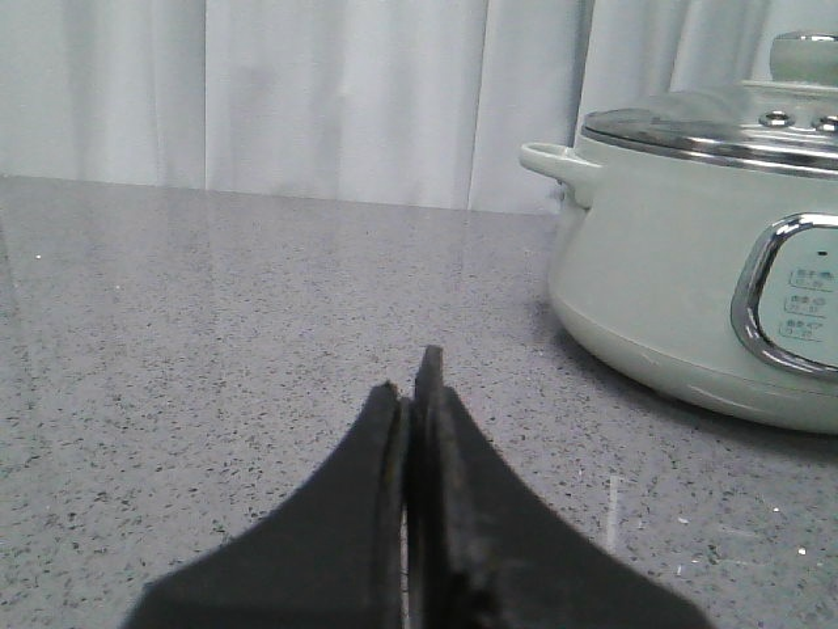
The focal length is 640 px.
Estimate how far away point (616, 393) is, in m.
0.36
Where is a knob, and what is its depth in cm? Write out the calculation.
Pixel: (801, 55)
Endpoints: (803, 32), (803, 81)
Size in pixels = 81 - 32 = 49 px
Physical size ~ 2.7 cm
Distance from the camera = focal length * physical size / size in pixels = 640 * 2.7 / 49 = 35.3 cm
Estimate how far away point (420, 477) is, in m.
0.11
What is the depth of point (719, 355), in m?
0.31
